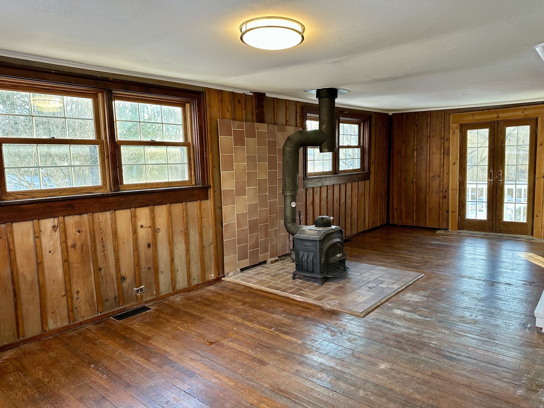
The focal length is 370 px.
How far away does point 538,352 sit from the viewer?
2.82 meters

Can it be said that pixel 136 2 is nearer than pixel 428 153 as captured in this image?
Yes

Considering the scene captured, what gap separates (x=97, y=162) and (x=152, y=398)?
2.34m

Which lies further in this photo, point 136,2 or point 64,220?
point 64,220

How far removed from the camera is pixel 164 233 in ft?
13.8

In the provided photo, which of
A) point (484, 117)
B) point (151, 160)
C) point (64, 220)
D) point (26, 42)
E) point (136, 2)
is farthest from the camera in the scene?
point (484, 117)

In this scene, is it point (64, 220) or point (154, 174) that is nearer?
point (64, 220)

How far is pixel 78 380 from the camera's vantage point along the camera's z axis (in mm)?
2631

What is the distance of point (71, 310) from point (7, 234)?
91 cm

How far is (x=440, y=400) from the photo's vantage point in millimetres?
2279

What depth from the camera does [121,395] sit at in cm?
244

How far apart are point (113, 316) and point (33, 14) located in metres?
2.75

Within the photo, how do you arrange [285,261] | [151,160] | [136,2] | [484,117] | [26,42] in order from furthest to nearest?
[484,117], [285,261], [151,160], [26,42], [136,2]

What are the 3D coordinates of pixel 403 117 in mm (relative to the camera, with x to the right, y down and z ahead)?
(2819, -1861, 7914)

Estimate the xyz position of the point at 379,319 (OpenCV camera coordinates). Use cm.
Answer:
(102, 109, 348)

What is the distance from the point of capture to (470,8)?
2.28m

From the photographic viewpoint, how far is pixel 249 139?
5004mm

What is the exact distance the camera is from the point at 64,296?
3.43 metres

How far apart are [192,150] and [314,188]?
251cm

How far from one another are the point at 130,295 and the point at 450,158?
6.39m

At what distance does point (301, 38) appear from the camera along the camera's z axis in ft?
8.72

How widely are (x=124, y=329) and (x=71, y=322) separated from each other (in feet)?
1.71

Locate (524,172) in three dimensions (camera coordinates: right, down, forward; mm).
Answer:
(4538, -566, 6629)
